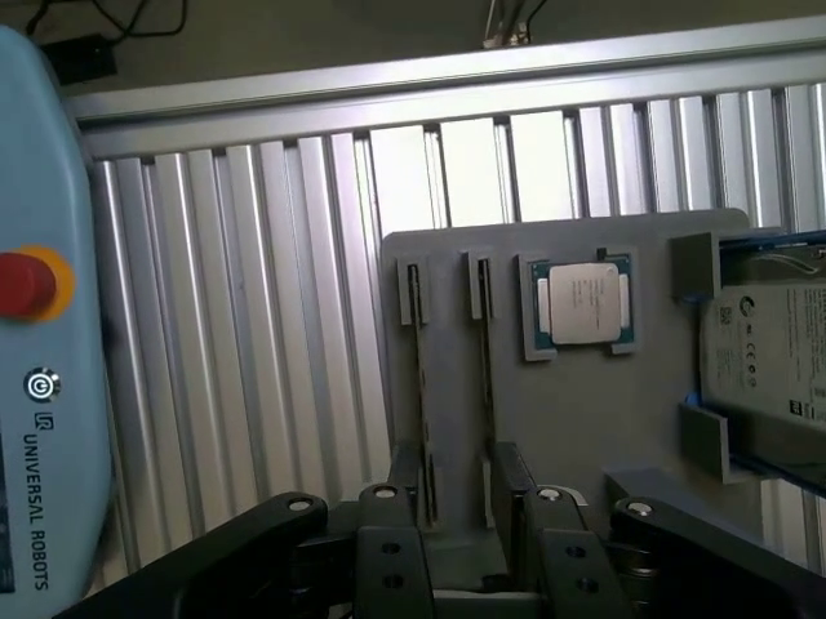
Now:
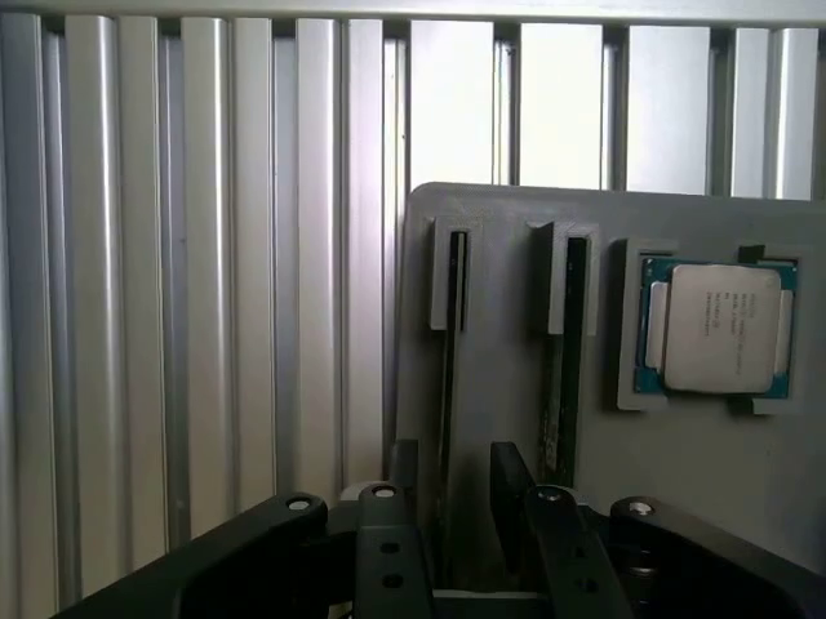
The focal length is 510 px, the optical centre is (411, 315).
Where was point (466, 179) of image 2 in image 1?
[416, 227]
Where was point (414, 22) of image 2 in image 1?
[372, 131]
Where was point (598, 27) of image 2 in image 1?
[489, 119]
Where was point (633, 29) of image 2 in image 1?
[512, 117]
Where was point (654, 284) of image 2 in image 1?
[539, 280]
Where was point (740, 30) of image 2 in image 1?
[581, 110]
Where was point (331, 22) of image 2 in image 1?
[319, 138]
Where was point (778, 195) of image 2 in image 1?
[622, 212]
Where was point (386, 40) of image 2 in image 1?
[356, 143]
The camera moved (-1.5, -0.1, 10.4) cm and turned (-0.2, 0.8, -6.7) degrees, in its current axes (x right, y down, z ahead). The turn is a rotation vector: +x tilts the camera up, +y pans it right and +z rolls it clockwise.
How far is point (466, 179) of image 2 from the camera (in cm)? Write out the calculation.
In image 1: (416, 227)
Lens distortion: small
With the camera's turn undone = (416, 227) rotated by (0.2, -0.8, 6.7) degrees = (419, 226)
Disparity in x = 419 - 466 = -47 px
Pixels from centre = 419 - 411 = 8 px
Depth = (focal length × move right - pixels from centre × move ahead) / disparity = (510 × (-1.5) - 8 × 10.4) / (-47) = (-765 - 83.2) / (-47) = -848.2 / (-47) = 18.0 cm
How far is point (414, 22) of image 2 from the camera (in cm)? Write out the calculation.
In image 1: (372, 131)
Lens distortion: small
With the camera's turn undone = (372, 131) rotated by (0.2, -0.8, 6.7) degrees = (387, 125)
Disparity in y = 125 - 22 = 103 px
Pixels from centre = 125 - 315 = -190 px
Depth = (focal length × move down - pixels from centre × move ahead) / disparity = (510 × (-0.1) - (-190) × 10.4) / 103 = (-51 - (-1976)) / 103 = 1925 / 103 = 18.7 cm
